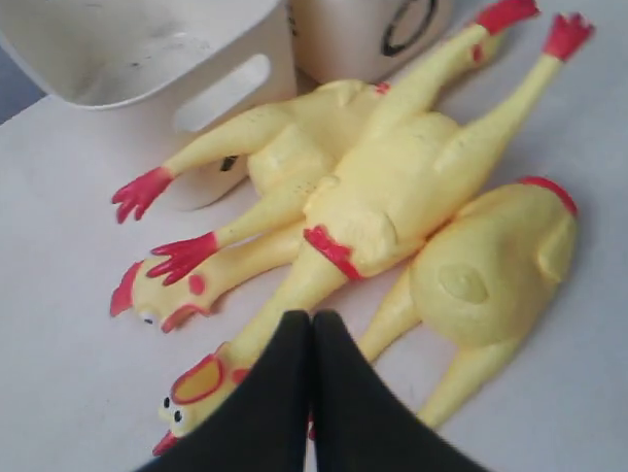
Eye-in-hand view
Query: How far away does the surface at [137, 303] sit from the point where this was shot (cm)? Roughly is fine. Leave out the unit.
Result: 37
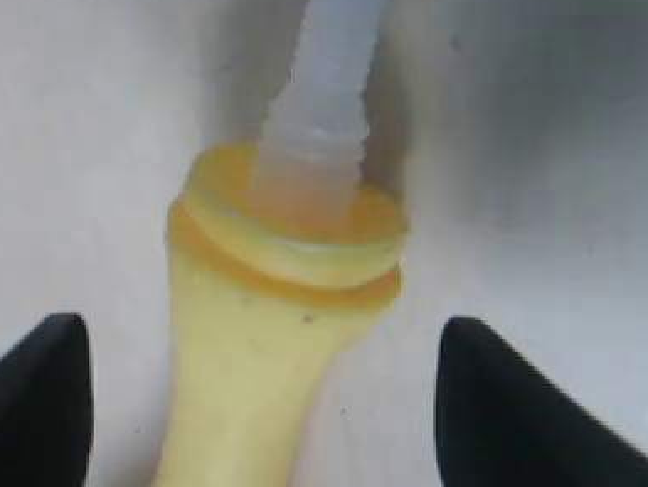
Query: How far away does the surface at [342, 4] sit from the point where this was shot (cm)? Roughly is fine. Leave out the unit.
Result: 13
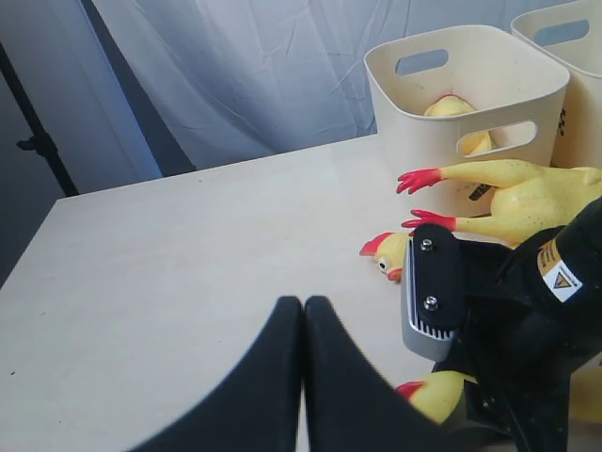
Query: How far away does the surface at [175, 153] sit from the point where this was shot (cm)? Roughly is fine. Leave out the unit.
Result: 111
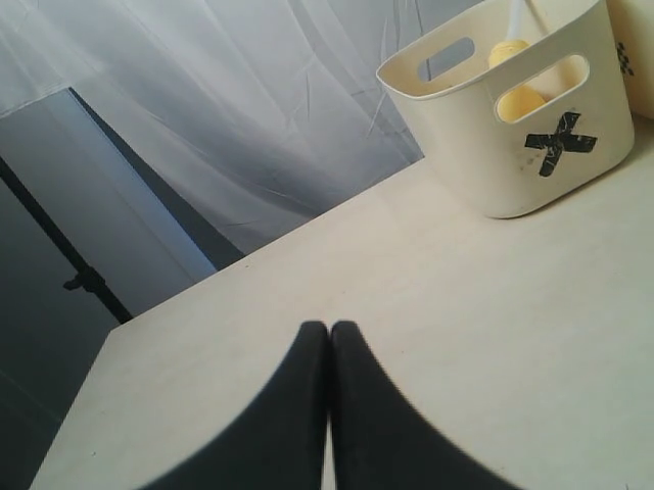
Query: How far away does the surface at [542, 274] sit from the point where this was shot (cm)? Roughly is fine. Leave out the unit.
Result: 40
